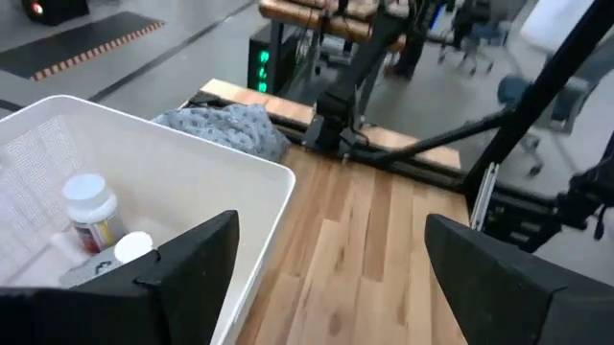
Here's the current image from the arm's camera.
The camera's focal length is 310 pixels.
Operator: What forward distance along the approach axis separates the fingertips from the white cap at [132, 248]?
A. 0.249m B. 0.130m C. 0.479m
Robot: A
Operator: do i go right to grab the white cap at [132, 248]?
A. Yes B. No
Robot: B
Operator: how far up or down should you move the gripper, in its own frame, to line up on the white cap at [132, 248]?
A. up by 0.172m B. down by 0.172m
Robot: B
